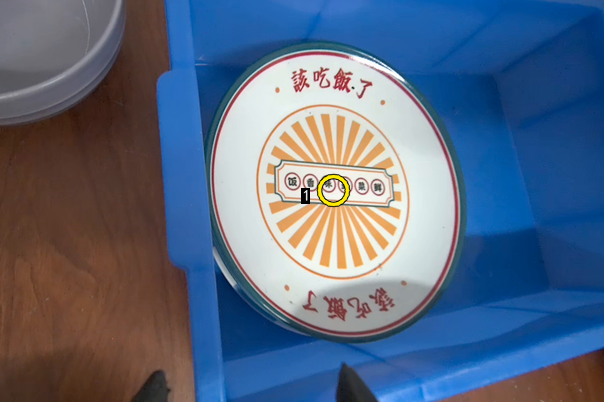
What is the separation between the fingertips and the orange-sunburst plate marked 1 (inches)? 7 inches
